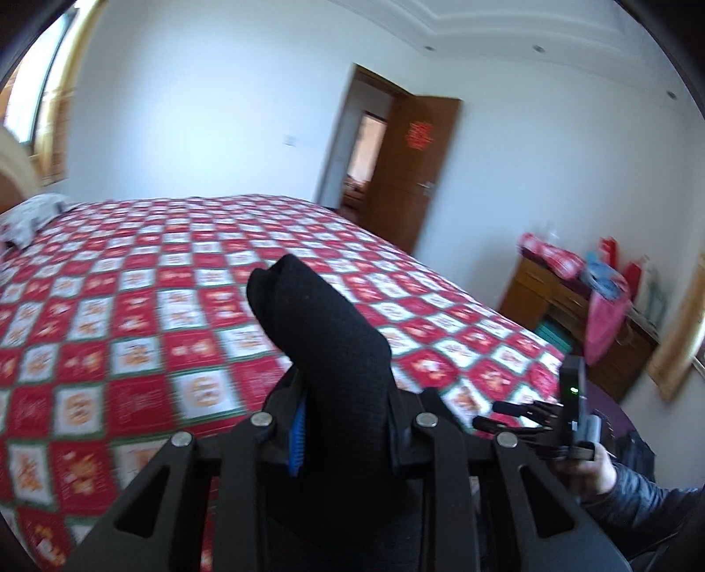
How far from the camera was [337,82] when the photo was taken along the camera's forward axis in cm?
203.9

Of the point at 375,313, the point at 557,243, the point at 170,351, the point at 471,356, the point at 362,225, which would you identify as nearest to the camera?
the point at 170,351

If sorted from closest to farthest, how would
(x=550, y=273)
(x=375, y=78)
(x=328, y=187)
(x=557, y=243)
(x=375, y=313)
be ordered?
1. (x=375, y=313)
2. (x=550, y=273)
3. (x=557, y=243)
4. (x=375, y=78)
5. (x=328, y=187)

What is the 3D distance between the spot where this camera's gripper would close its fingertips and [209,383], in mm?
283

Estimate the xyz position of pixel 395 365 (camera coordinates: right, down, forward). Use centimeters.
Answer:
(8.9, 11.6, 46.2)

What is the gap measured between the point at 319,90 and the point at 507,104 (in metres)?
1.809

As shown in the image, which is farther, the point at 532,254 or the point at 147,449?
the point at 532,254

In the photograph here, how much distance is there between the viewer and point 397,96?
100.90 inches

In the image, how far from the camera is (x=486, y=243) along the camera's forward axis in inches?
85.94

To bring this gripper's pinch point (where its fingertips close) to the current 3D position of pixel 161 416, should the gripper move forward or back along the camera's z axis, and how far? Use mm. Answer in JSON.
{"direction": "forward", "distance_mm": 122}

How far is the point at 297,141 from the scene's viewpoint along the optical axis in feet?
7.335

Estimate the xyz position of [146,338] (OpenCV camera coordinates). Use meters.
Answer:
(-0.319, 0.062, 0.348)

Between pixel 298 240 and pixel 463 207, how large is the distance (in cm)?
201.1

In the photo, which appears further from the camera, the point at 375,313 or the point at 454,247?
the point at 454,247

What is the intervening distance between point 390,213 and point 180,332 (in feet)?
9.491

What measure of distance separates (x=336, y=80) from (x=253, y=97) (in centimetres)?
87.0

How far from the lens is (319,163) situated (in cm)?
249.6

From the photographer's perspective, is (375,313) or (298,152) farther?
(298,152)

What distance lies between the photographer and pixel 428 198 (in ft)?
8.320

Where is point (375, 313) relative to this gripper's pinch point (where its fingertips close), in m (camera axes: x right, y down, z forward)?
(0.072, -0.005, 0.490)

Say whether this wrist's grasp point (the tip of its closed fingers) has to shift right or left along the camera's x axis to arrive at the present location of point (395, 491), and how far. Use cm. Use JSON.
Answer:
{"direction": "right", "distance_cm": 1.8}

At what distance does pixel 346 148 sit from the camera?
4073 mm

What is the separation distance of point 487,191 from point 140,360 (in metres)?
2.636

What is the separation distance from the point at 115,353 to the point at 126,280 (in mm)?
245

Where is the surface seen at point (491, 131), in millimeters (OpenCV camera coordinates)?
(1383, -1593, 1893)

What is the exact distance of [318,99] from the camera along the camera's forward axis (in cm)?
206.9

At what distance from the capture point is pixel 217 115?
1669 millimetres
